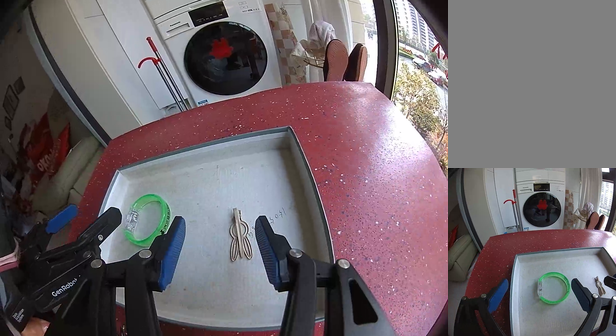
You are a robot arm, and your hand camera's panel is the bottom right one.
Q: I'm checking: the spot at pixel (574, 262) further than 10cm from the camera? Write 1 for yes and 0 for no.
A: 1
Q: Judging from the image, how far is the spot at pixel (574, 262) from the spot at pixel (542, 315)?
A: Estimated: 16.9cm.
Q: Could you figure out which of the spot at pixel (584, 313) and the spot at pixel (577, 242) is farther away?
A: That would be the spot at pixel (577, 242).
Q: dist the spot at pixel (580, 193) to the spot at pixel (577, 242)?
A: Close to 109.3cm.
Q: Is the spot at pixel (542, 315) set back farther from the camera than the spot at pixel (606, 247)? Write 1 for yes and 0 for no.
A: 0
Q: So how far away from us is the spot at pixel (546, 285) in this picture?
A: The depth is 17.1cm.
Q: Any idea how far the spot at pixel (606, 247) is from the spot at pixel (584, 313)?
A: 30.1cm
